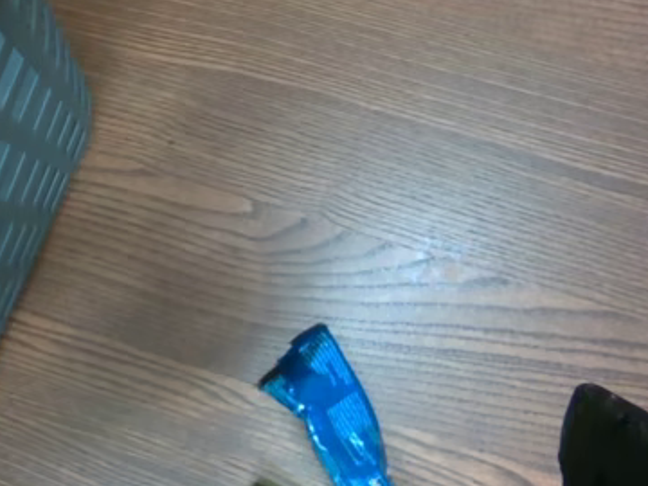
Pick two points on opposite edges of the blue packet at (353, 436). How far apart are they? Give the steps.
Real span ≈ 4.4 cm
Edges: (320, 459), (377, 421)
Apparent span = √((377 - 320)² + (459 - 421)²) = 69 px
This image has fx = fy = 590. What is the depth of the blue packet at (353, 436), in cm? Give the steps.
Depth = focal length · real span / apparent span = 590 · 4.4 / 69 = 37.6 cm
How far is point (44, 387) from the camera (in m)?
0.413
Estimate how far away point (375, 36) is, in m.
0.433
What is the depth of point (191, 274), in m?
0.418
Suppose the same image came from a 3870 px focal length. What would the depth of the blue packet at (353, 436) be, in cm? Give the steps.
Depth = focal length · real span / apparent span = 3870 · 4.4 / 69 = 246.8 cm
